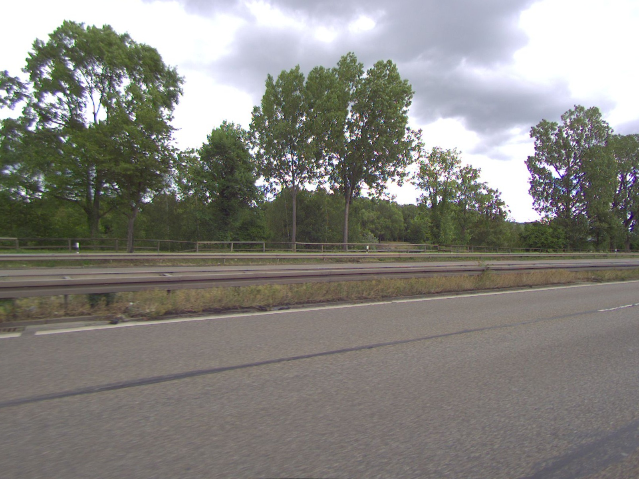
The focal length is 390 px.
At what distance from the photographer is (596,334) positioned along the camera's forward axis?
691 centimetres

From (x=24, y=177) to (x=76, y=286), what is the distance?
22140mm

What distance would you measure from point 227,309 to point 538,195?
72.3 metres

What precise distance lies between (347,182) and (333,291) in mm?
29587

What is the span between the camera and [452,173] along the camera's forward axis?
2049 inches

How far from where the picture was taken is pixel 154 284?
8169 mm

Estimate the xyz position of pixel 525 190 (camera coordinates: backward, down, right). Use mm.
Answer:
(-71224, -8331, 36143)

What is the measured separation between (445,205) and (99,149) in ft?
147

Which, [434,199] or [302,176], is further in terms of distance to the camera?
[434,199]

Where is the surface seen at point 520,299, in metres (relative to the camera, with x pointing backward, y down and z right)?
(-10.83, 1.57, 5.39)

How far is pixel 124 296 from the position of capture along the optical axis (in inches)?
315

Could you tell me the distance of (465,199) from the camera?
50416 millimetres

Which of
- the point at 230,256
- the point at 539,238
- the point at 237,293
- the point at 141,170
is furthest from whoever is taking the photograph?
the point at 539,238

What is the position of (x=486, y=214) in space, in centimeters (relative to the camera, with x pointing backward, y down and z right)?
(-5887, -354, 2428)

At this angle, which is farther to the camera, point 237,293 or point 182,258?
point 182,258

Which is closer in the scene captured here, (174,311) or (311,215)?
(174,311)

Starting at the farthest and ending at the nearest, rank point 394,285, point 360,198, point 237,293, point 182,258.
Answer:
point 360,198 → point 182,258 → point 394,285 → point 237,293

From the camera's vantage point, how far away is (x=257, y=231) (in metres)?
33.6

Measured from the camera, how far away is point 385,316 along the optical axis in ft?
26.7

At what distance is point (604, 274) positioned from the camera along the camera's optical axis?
1900 centimetres

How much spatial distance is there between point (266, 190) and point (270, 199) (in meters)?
5.50

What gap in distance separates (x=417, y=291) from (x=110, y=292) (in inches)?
325

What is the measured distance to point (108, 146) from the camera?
20.8 m
